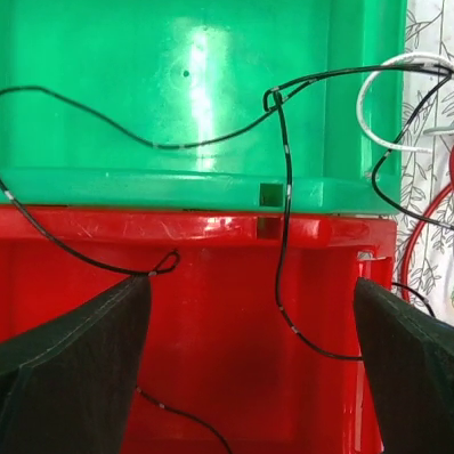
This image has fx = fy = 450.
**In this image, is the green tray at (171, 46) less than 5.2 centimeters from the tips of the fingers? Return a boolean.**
False

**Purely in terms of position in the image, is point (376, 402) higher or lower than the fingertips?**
Lower

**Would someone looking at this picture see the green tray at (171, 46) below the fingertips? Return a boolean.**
False

